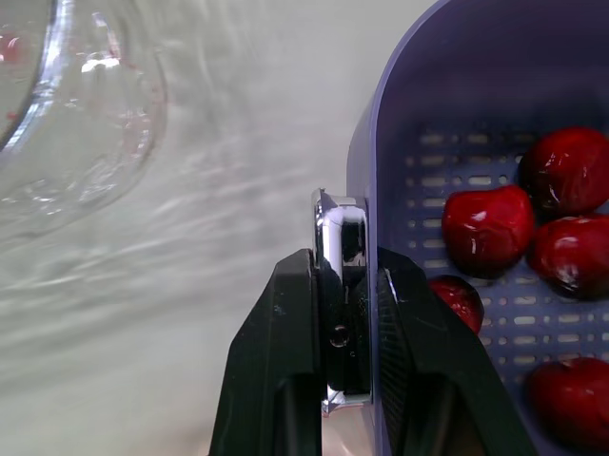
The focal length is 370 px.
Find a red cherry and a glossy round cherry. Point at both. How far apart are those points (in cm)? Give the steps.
Red cherry: at (487, 225), depth: about 11.6 cm
Glossy round cherry: at (455, 292), depth: about 12.2 cm
Offset in the image plane: about 2.3 cm
Depth offset = 12.2 - 11.6 = 0.6 cm
Total distance = sqrt(offset in the image plane^2 + depth offset^2) = sqrt(2.3^2 + 0.6^2) = 2.4 cm
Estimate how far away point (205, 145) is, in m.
0.135
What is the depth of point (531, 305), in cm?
13.0
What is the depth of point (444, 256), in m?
0.131
